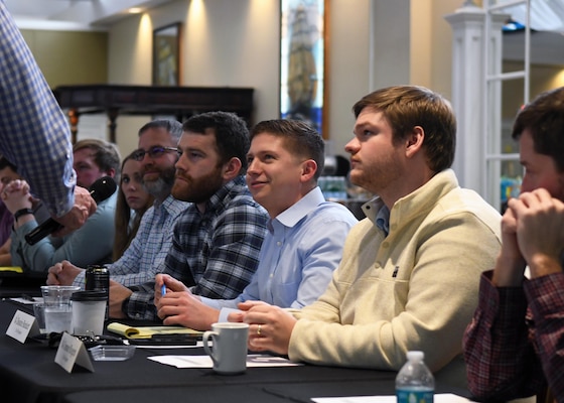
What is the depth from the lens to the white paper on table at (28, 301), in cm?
360.9
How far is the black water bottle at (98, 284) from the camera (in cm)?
297.3
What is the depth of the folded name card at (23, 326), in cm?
263.7
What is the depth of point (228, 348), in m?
2.07
